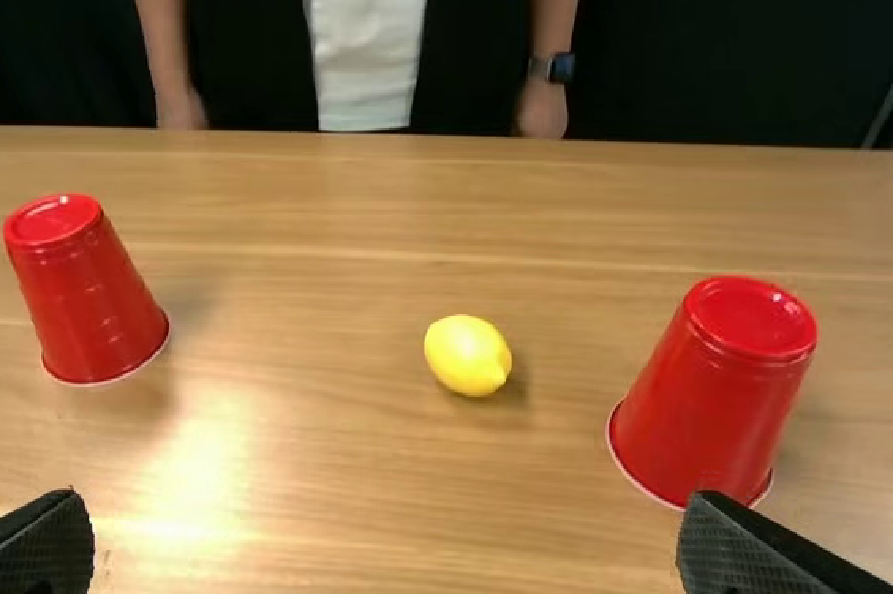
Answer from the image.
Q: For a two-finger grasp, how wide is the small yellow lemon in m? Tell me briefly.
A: I'd estimate 0.052 m.
